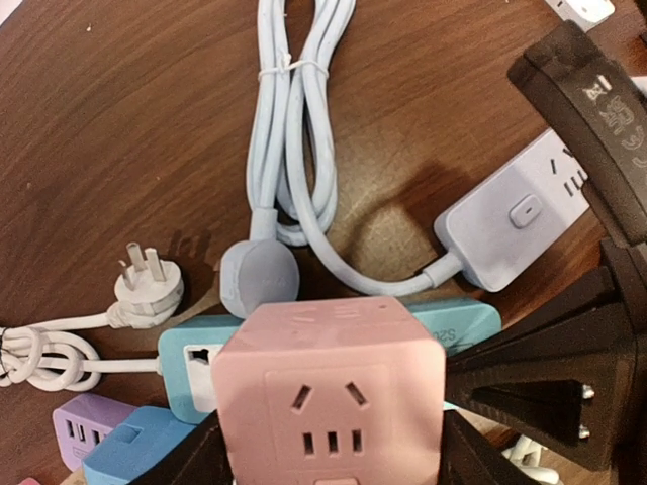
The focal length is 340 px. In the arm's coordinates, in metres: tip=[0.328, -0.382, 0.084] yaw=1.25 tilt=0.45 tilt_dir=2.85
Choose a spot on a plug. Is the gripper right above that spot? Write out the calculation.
Plug: pixel (149, 287)
Where the gripper would land: (336, 429)
Error right in the image ≈ -0.089 m
Error up in the image ≈ 0.037 m
Image right, in the arm's axes = (cos(yaw), sin(yaw)) = (cos(1.25), sin(1.25)) = (0.315, 0.949)
Image up, in the arm's axes = (-sin(yaw), cos(yaw)) = (-0.949, 0.315)
Move = error right × image right + error up × image up = -0.089 × (0.315, 0.949) + 0.037 × (-0.949, 0.315) = (-0.063, -0.073) m
New position = tip + move = (0.328, -0.382) + (-0.063, -0.073) = (0.265, -0.455) m
Length of the move = √((-0.063)² + (-0.073)²) = 0.096 m
Lined up (within 0.02 m)? 0.096 ≥ 0.02, so no
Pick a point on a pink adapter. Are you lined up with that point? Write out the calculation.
Pink adapter: pixel (329, 386)
Where the gripper would land: (336, 429)
Error right in the image ≈ -0.001 m
Error up in the image ≈ 0.020 m
Image right, in the arm's axes = (cos(yaw), sin(yaw)) = (cos(1.25), sin(1.25)) = (0.315, 0.949)
Image up, in the arm's axes = (-sin(yaw), cos(yaw)) = (-0.949, 0.315)
Move = error right × image right + error up × image up = -0.001 × (0.315, 0.949) + 0.020 × (-0.949, 0.315) = (-0.019, 0.005) m
New position = tip + move = (0.328, -0.382) + (-0.019, 0.005) = (0.309, -0.377) m
Length of the move = √((-0.019)² + 0.005²) = 0.01965 m
Lined up (within 0.02 m)? 0.01965 < 0.02, so yes
